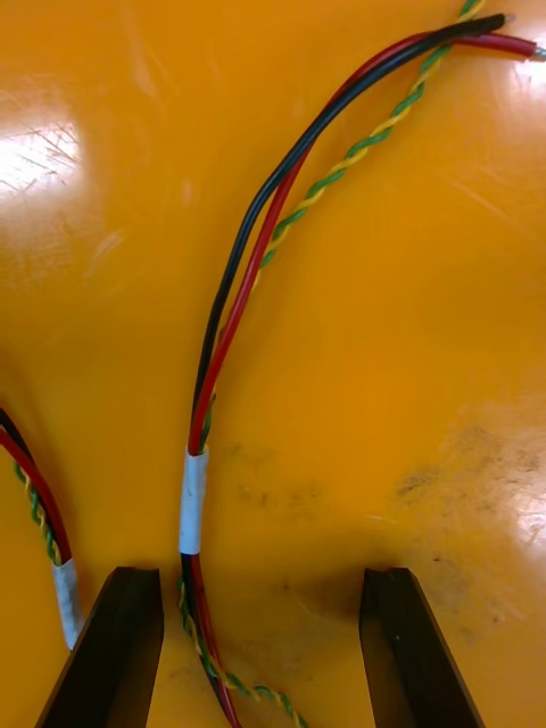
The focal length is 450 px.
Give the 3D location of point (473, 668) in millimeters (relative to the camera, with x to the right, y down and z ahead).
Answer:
(51, 74, 107)

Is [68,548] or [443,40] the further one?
[68,548]

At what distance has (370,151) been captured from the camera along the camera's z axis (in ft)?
0.248

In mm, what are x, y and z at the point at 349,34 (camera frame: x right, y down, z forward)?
(14, -52, 71)

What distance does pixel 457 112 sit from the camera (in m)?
0.074

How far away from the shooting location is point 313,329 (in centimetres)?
8.5

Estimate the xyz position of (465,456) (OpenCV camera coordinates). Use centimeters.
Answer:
(4.1, 1.9, 9.1)

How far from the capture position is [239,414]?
0.295 feet

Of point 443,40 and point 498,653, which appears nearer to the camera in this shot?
point 443,40

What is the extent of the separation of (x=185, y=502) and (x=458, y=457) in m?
0.057

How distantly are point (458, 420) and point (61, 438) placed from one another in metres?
0.081

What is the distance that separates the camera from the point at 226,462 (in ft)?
0.305

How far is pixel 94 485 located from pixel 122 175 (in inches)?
2.44

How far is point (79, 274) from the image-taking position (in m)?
0.083

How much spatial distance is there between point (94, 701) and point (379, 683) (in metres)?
0.052

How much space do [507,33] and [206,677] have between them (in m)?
0.146

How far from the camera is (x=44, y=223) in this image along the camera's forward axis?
80mm

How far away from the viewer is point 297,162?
73 mm

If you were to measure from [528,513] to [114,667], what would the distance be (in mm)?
87

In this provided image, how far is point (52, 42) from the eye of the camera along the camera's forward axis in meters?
0.072

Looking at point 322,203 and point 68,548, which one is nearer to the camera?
point 322,203
